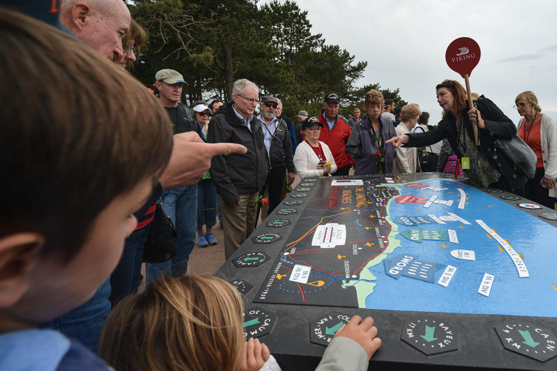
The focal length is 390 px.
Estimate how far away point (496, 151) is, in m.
2.487
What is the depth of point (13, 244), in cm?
65.8
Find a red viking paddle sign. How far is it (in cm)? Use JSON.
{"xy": [465, 65], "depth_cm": 260.4}
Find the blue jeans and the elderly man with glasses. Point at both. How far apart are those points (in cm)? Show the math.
Blue jeans: at (184, 231), depth ≈ 260.0 cm
Elderly man with glasses: at (237, 166), depth ≈ 272.8 cm
Offset in the image plane ≈ 56.0 cm
Depth offset = 272.8 - 260.0 = 12.8 cm
Distance = √(offset in the image plane² + depth offset²) = √(56.0² + 12.8²) = 57.4 cm
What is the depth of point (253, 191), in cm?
279.9
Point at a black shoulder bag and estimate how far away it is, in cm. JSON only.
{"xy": [160, 238], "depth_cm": 163.7}
